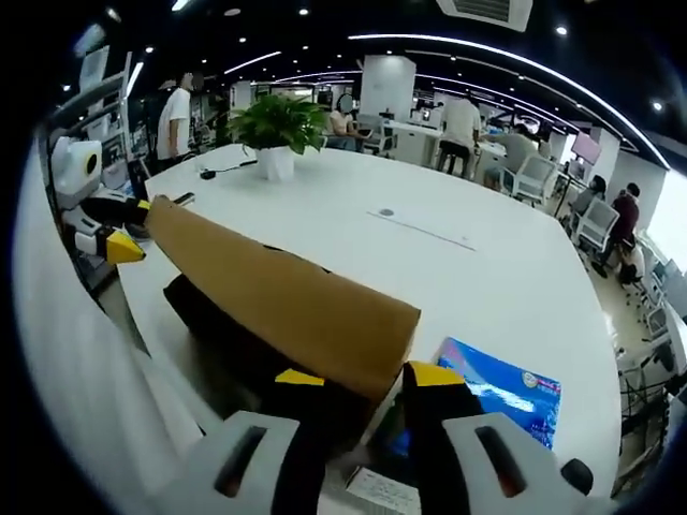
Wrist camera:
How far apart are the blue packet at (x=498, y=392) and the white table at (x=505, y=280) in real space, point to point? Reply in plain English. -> Straight-line distance, the blue packet at (x=498, y=392) to the white table at (x=505, y=280): 356 millimeters.
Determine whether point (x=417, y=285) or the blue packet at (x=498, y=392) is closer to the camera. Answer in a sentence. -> Of point (x=417, y=285) and the blue packet at (x=498, y=392), the camera is closer to the blue packet at (x=498, y=392).
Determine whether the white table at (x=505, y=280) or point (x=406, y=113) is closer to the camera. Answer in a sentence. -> Of point (x=406, y=113) and the white table at (x=505, y=280), the one nearer the lens is the white table at (x=505, y=280).
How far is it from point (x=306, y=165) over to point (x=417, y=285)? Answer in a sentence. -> The distance separating point (x=306, y=165) and point (x=417, y=285) is roughly 762 millimeters.
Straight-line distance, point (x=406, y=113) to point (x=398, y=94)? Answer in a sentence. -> Measured in 3D, the distance from point (x=406, y=113) to point (x=398, y=94) is 482 millimeters.
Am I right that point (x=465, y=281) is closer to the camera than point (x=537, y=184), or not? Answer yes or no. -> Yes.
